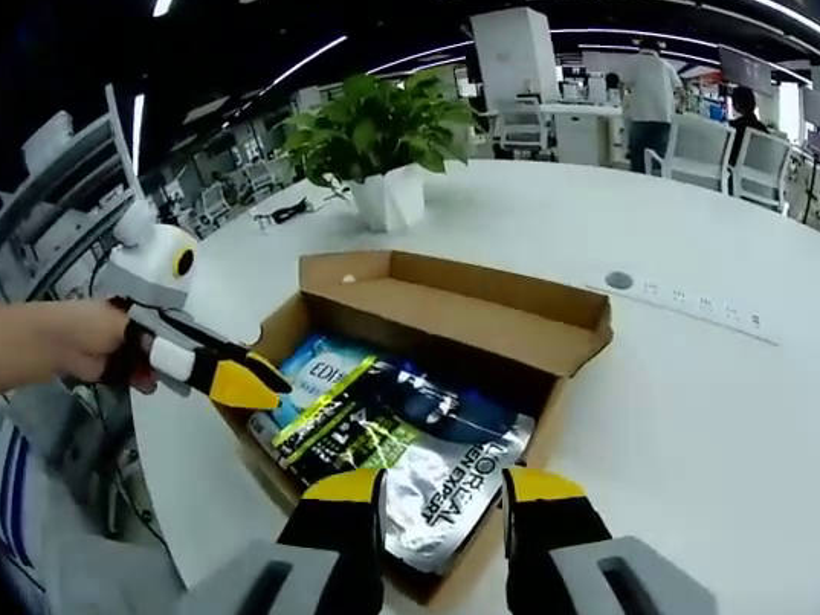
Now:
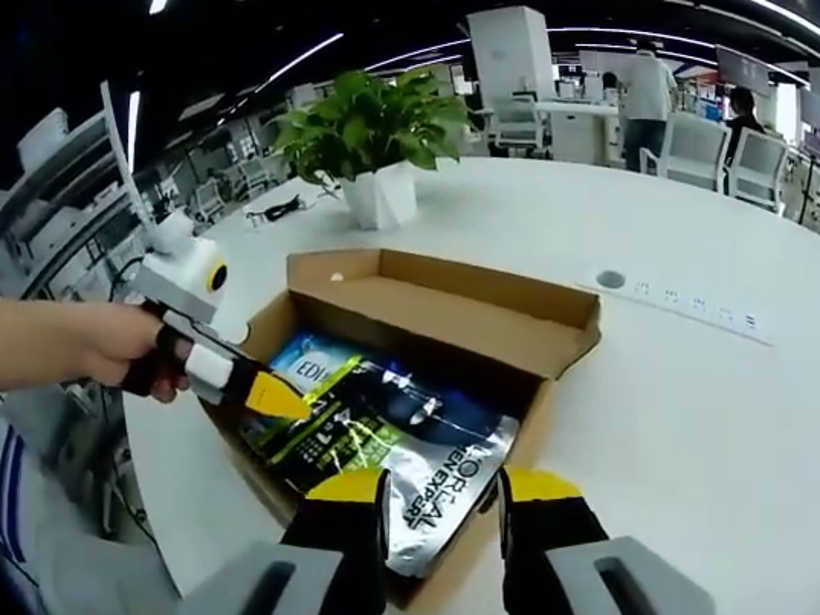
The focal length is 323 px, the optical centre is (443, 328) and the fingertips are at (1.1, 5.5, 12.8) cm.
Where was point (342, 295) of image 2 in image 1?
[355, 296]
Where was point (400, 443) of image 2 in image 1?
[417, 442]
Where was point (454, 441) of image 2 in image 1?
[471, 439]
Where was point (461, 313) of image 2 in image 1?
[474, 314]
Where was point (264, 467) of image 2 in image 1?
[279, 467]
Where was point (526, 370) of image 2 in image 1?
[540, 368]
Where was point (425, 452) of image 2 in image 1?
[442, 450]
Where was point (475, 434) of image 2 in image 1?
[492, 432]
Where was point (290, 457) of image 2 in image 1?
[307, 457]
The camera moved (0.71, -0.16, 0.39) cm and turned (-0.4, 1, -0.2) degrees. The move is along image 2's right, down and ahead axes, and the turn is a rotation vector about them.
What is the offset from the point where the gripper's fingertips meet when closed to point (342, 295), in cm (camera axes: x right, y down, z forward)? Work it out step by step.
Same point in image 1: (355, 296)
Lens distortion: small
Corrected for the turn = (355, 296) rotated by (0.4, -1, 0.2) degrees = (349, 293)
Disparity in x = 349 - 342 = 7 px, too small to triangulate
Depth ≈ 33.7 cm
Right of the camera ≈ -10.9 cm
Down from the camera ≈ -3.6 cm
From the fingertips = (right, down, depth) - fingertips = (-10.9, -3.6, 33.7) - (1.1, 5.5, 12.8) = (-12.0, -9.1, 20.9) cm
Would closing now pinch that exact spot? no
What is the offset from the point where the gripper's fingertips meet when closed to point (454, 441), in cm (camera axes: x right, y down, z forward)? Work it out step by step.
Same point in image 1: (471, 439)
Lens distortion: small
Corrected for the turn = (471, 439) rotated by (0.4, -1, 0.2) degrees = (465, 436)
Disparity in x = 465 - 454 = 11 px
Pixels from centre = 465 - 443 = 22 px
Depth = (focal length × move right - pixels from centre × move ahead) / disparity = (323 × 0.71 - 22 × 0.39) / 11 = (229.33 - 8.58) / 11 = 220.75 / 11 = 20.1 cm
Right of the camera ≈ 0.7 cm
Down from the camera ≈ 7.4 cm
From the fingertips = (right, down, depth) - fingertips = (0.7, 7.4, 20.1) - (1.1, 5.5, 12.8) = (-0.4, 1.9, 7.3) cm
Would closing now pinch that exact spot? no
